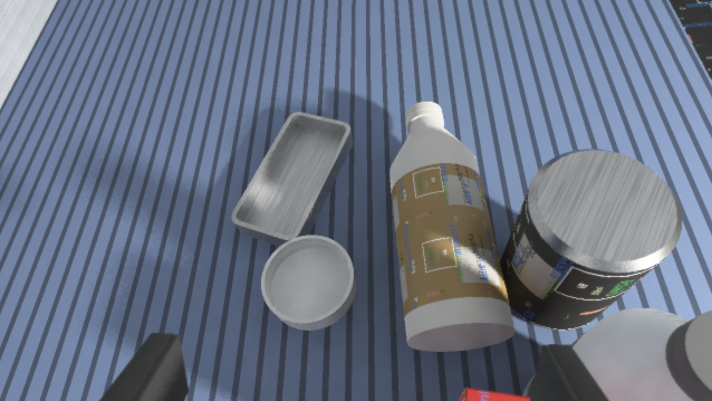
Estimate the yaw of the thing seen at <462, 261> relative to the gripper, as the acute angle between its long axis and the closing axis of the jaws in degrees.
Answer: 85
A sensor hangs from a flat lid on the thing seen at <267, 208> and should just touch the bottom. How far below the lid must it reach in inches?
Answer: 0.6
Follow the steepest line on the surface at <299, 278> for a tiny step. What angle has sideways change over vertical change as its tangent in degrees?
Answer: 90
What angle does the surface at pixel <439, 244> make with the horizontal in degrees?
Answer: 13
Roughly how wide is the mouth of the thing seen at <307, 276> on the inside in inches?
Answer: 2.5
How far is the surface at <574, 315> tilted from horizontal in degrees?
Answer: 90
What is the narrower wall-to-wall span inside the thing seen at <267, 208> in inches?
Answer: 2.1
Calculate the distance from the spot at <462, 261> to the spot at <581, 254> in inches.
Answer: 2.7
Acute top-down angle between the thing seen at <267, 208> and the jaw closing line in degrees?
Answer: 70
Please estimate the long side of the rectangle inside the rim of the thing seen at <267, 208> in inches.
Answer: 4.5
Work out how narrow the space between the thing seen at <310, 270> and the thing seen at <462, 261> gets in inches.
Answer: 1.3
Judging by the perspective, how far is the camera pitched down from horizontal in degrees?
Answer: 58
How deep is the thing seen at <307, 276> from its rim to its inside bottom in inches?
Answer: 0.6
